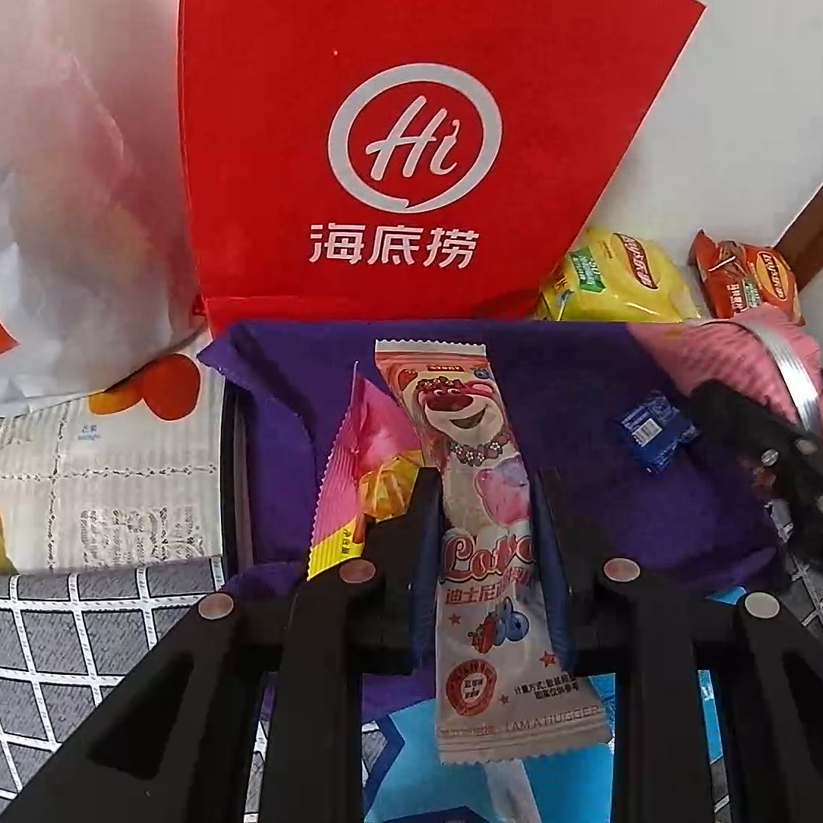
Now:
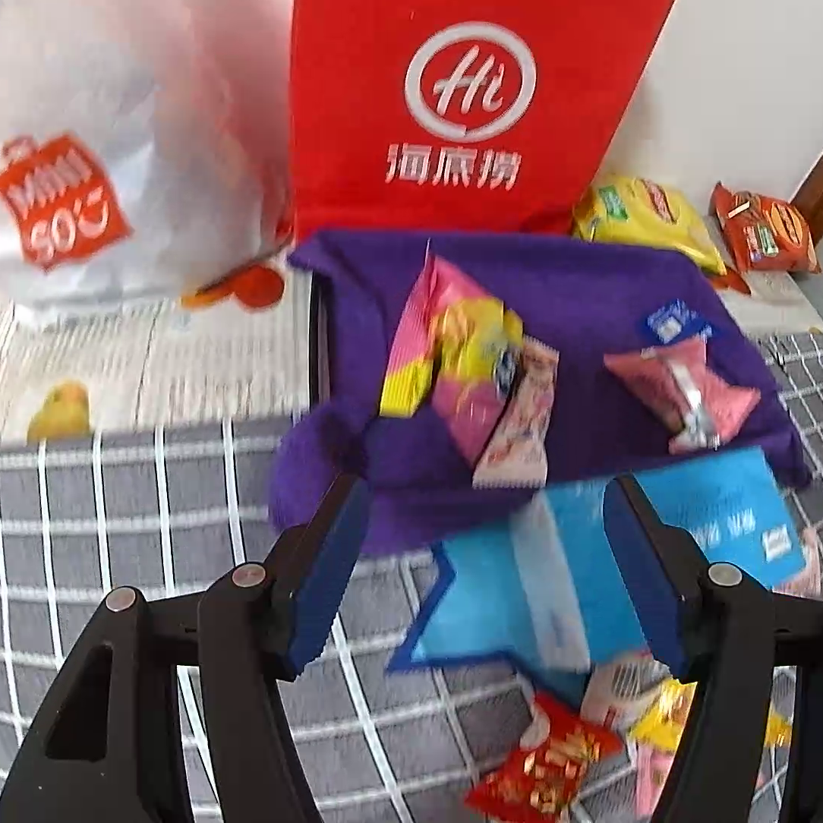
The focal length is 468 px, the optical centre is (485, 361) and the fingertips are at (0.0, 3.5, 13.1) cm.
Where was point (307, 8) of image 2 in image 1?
[193, 52]
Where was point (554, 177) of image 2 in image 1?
[520, 253]
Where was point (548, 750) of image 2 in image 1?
out of view
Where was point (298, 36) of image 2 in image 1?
[185, 90]
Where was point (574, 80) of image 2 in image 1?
[551, 135]
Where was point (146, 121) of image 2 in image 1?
[6, 221]
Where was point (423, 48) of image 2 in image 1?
[352, 100]
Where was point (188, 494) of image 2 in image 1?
[109, 652]
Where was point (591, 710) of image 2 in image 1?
out of view
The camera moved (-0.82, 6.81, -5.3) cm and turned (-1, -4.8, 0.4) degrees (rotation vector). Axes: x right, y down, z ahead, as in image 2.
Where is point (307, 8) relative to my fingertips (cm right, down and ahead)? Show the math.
Match in image 1: (193, 52)
Lens distortion: too large to triangulate
Estimated depth ≈ 18.7 cm
Right of the camera ≈ -9.7 cm
Down from the camera ≈ -19.3 cm
From the fingertips = (right, down, depth) − fingertips = (-9.7, -19.3, 18.7) − (0.0, 3.5, 13.1) = (-9.7, -22.8, 5.6) cm
Between the fingers? no
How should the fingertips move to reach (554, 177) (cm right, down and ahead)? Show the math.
Match in image 1: (520, 253)
Lens distortion: too large to triangulate
Estimated depth ≈ 33.0 cm
Right of the camera ≈ 5.2 cm
Down from the camera ≈ -13.9 cm
From the fingertips = (right, down, depth) − fingertips = (5.2, -13.9, 33.0) − (0.0, 3.5, 13.1) = (5.2, -17.4, 19.9) cm
Between the fingers? no
